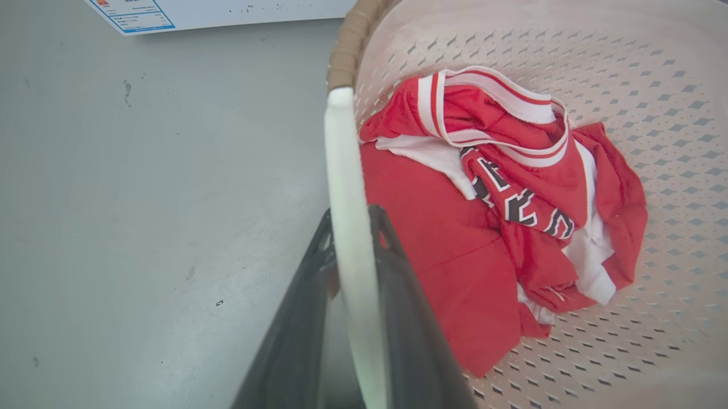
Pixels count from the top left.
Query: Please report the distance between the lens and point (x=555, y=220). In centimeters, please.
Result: approximately 22.7 centimeters
